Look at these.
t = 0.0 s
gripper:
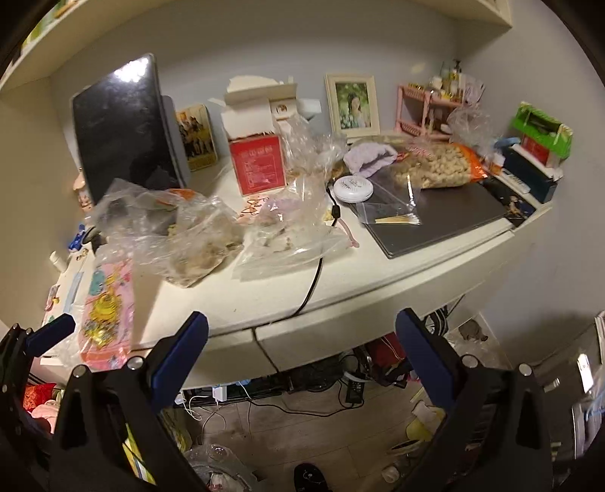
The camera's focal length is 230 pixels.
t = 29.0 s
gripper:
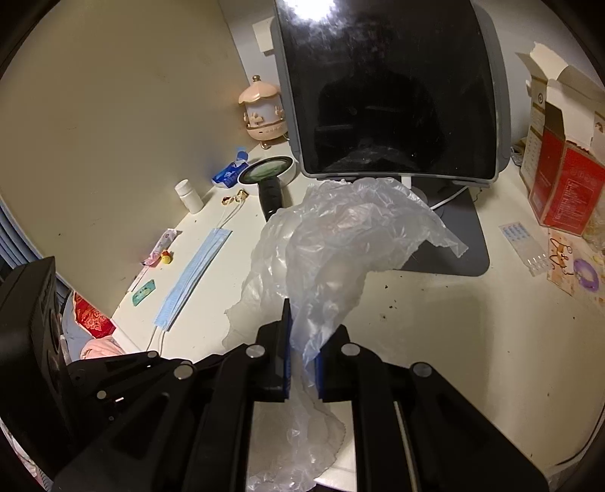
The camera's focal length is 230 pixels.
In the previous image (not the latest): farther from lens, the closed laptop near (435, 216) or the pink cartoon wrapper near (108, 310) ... the closed laptop
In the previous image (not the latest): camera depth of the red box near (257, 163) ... 45 cm
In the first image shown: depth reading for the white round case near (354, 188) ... 40 cm
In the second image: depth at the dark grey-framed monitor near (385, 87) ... 17 cm
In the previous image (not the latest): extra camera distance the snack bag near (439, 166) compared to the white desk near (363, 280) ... 7 cm
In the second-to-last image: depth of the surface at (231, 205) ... 48 cm
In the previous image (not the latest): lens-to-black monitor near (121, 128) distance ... 31 cm
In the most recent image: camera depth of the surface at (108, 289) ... 28 cm
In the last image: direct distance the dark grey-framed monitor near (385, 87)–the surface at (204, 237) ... 32 cm
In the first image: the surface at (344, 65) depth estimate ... 57 cm
